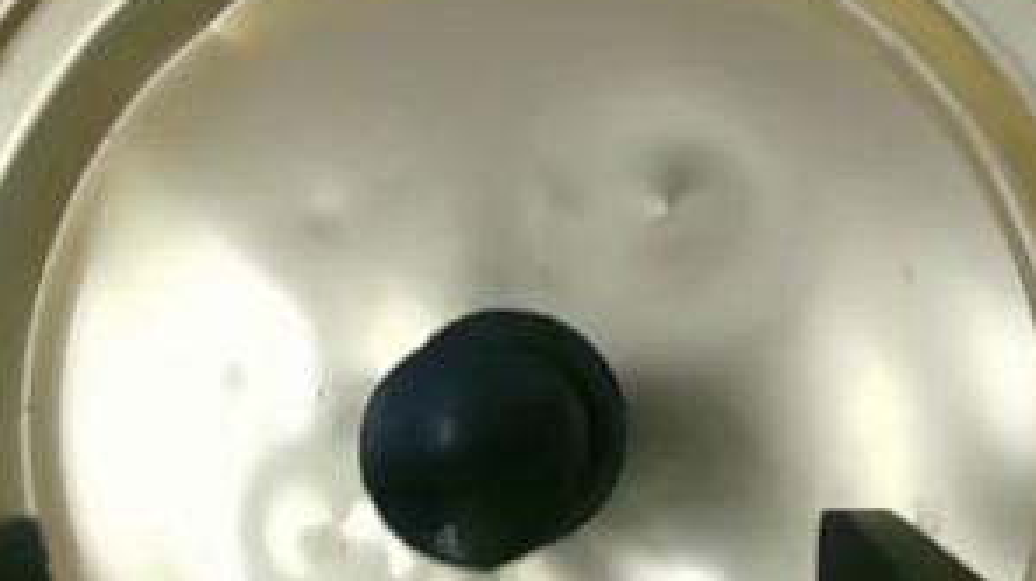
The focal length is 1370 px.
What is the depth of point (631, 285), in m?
0.16
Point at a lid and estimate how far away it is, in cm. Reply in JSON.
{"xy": [621, 61], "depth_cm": 16.6}
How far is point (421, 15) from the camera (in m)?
0.17
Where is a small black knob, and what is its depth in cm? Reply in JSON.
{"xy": [498, 428], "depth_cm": 13.8}
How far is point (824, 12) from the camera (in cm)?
16.5
